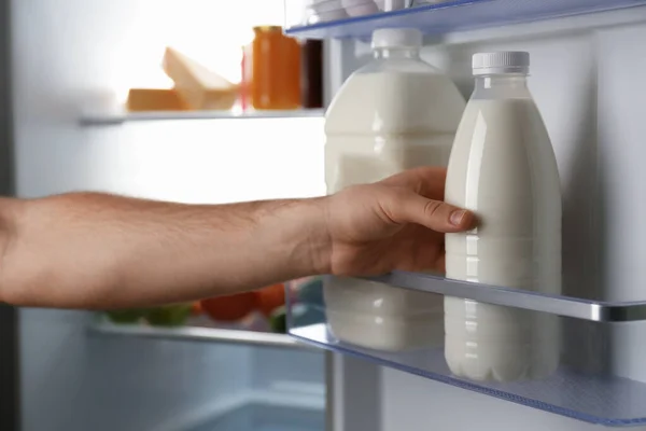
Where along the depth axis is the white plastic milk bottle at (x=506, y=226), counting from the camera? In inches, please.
37.8 inches
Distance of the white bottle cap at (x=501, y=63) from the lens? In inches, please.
37.7 inches
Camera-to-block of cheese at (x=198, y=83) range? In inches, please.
63.3 inches
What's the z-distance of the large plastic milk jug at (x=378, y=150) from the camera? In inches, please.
41.8 inches
